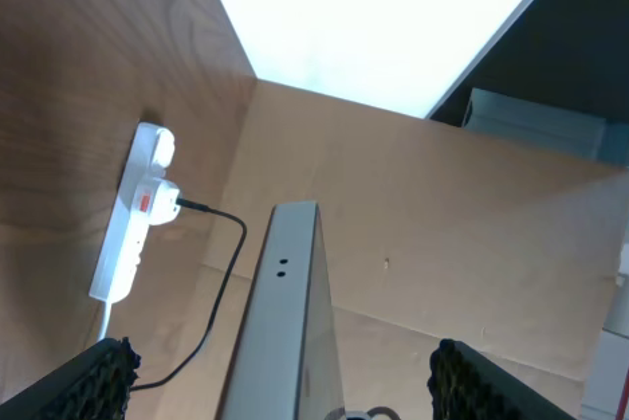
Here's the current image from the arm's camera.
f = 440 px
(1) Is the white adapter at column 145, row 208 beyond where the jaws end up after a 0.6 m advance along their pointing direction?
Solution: No
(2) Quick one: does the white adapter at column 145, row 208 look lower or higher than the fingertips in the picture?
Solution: Higher
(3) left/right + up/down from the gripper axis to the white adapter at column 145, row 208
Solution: Left: 0.148 m, down: 0.130 m
